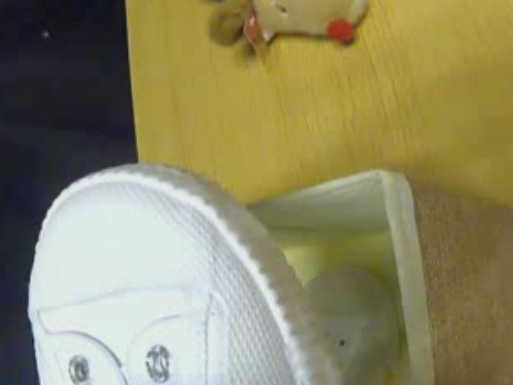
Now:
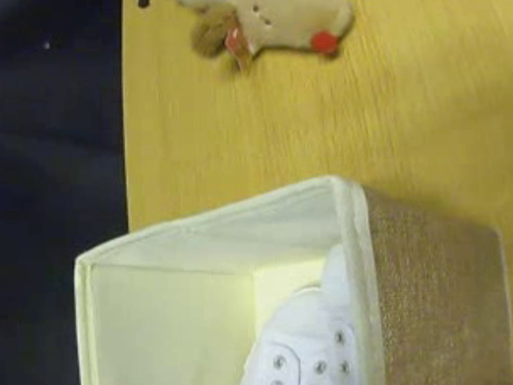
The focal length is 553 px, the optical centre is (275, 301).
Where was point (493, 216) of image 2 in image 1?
[512, 197]
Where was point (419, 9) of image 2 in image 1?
out of view
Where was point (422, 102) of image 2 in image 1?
[439, 88]
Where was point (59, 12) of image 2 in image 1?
[57, 1]
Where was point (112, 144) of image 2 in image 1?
[114, 131]
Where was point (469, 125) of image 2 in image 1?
[486, 111]
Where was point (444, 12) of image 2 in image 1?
[457, 1]
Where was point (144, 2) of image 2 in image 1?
out of view
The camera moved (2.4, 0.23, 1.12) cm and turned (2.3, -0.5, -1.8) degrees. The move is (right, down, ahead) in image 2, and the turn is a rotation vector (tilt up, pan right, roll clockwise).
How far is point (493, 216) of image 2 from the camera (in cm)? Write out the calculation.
In image 1: (512, 197)
Lens distortion: too large to triangulate
Depth by eye: about 32.6 cm
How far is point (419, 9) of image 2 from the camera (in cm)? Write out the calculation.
In image 1: out of view, so can't triangulate
Depth by eye: about 35.1 cm
